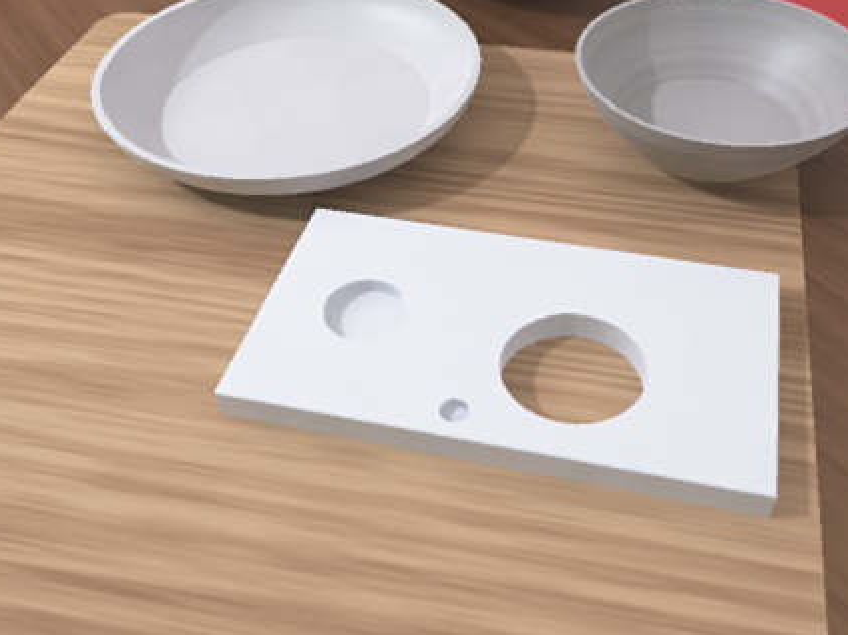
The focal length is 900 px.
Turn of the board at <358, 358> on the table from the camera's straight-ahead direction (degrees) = 72
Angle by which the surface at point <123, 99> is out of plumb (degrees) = 44
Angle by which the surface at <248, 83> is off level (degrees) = 0
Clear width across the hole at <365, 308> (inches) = 1
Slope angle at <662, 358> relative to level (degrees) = 0
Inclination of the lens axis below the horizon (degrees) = 45
